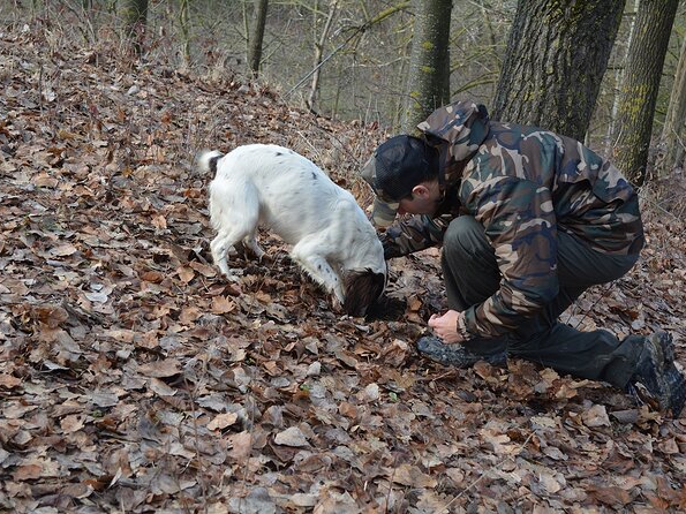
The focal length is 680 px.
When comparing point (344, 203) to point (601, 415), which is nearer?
point (601, 415)

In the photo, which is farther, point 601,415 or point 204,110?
point 204,110

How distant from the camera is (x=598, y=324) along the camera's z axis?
5.32 metres

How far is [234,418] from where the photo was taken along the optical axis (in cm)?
301

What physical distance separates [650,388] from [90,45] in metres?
7.41

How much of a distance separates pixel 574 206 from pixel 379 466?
171 centimetres

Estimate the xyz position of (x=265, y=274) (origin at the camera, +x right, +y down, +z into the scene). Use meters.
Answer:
(-0.55, 0.13, 4.77)

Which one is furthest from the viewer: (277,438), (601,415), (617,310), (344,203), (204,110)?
(204,110)

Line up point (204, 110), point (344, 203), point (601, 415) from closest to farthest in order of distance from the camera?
point (601, 415)
point (344, 203)
point (204, 110)

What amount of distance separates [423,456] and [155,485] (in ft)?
4.25

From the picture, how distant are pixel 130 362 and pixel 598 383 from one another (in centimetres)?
288

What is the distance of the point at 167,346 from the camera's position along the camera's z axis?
137 inches

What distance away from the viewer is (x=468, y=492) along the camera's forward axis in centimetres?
302

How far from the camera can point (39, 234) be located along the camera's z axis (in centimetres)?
418

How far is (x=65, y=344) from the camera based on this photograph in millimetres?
3189

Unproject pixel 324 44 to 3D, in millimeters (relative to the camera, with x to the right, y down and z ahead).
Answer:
(-366, -4207, 13372)

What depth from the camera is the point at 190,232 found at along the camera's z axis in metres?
4.98

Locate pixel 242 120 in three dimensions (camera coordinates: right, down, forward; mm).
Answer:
(-1098, -1495, 7386)

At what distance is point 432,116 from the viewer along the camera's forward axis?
352 centimetres

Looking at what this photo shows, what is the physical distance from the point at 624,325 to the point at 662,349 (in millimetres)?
1494

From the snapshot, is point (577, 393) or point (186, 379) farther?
point (577, 393)

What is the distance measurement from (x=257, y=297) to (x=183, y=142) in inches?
97.2

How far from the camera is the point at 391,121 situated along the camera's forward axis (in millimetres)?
15772
